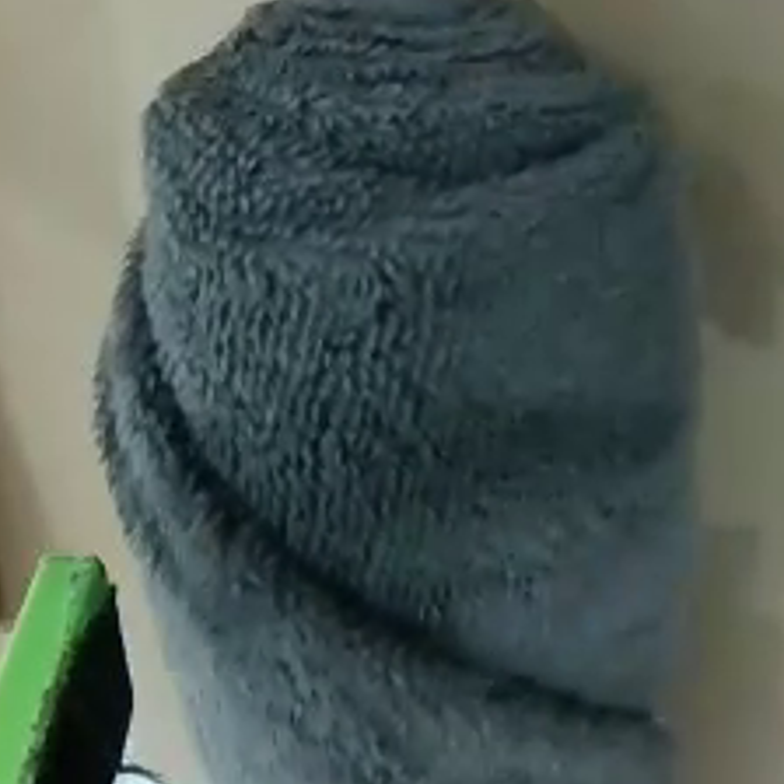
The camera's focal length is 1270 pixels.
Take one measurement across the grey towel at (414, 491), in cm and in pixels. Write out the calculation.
Actual span ≈ 7.5 cm
Endpoints: (113, 491), (691, 491)
Span in pixels = 691 − 113 = 578 px
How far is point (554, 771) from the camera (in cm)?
16.2
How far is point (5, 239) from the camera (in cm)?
26.5
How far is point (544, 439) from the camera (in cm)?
14.4
